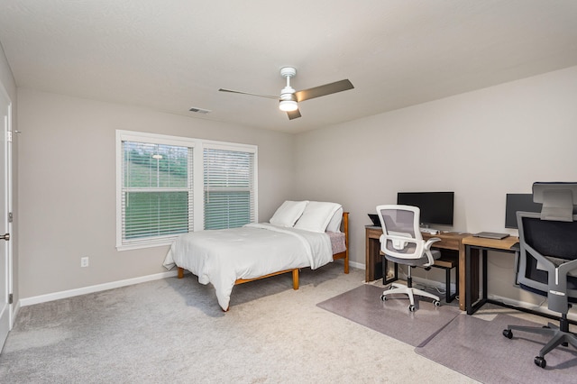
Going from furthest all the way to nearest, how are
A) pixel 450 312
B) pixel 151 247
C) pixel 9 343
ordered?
pixel 151 247
pixel 450 312
pixel 9 343

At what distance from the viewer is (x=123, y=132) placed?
3.99m

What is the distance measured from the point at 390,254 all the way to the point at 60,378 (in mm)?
3044

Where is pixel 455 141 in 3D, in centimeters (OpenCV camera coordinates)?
(206, -63, 367)

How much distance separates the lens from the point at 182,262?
156 inches

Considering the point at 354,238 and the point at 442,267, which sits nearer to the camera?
the point at 442,267

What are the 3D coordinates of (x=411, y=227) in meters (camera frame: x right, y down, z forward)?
(1.29, 0.37, 3.12)

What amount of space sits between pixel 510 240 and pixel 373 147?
2207 mm

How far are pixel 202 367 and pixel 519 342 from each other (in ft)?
8.28

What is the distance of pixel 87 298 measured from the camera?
3.52 metres

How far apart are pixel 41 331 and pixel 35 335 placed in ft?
0.26

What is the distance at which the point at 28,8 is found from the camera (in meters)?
1.90

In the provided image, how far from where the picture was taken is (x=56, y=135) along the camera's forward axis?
11.6 ft

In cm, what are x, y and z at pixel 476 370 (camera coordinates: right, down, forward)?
(131, 124, 207)

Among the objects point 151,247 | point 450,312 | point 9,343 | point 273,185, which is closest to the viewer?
point 9,343

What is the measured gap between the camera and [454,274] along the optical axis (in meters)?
3.73

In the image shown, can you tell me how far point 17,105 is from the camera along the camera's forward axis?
3.29 metres

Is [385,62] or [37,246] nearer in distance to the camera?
[385,62]

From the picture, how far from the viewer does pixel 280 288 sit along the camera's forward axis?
384 cm

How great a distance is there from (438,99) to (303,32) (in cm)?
244

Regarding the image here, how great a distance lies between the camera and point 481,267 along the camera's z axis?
340cm

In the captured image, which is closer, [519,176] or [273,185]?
[519,176]

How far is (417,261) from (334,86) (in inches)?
78.3
